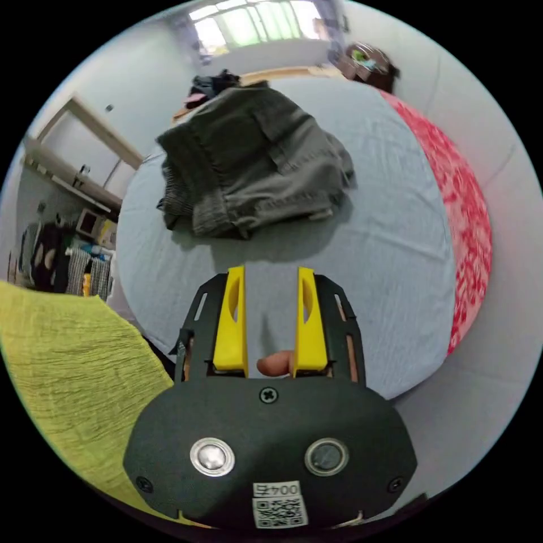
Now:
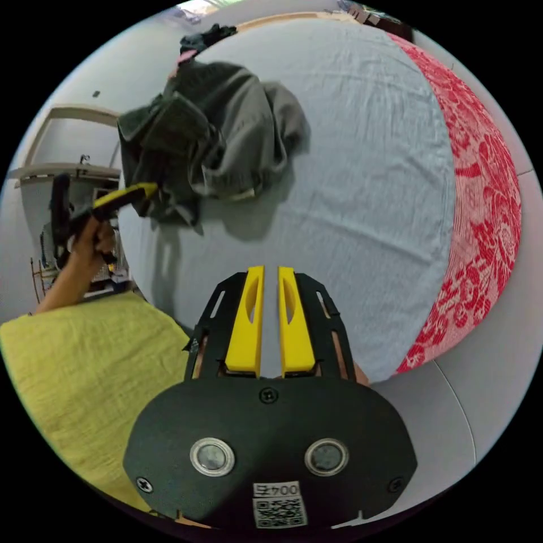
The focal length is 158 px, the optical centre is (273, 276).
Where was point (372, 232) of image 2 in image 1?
[410, 244]
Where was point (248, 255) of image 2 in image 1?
[320, 268]
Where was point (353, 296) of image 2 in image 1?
[409, 293]
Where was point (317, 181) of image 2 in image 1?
[369, 209]
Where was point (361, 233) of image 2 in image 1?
[404, 245]
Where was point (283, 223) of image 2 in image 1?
[350, 239]
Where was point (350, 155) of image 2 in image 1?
[385, 193]
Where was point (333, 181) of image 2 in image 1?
[379, 210]
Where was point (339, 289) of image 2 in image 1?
[400, 289]
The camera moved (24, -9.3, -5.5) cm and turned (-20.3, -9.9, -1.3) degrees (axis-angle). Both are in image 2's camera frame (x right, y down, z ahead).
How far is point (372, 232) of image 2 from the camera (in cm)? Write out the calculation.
Match in image 1: (410, 244)
Lens distortion: too large to triangulate
Depth by eye ≈ 27.3 cm
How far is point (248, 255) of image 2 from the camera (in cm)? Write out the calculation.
Match in image 1: (320, 268)
Lens distortion: small
Corrected for the turn = (320, 268) rotated by (20.3, 9.9, 1.3) degrees = (359, 207)
Parallax in x = 359 - 248 = 111 px
Pixels from centre = 359 - 273 = 86 px
Depth = (focal length · move right - pixels from centre · move ahead) / parallax = (158 · 24 - 86 · (-5.5)) / 111 = (3792 - (-473)) / 111 = 4265 / 111 = 38.4 cm
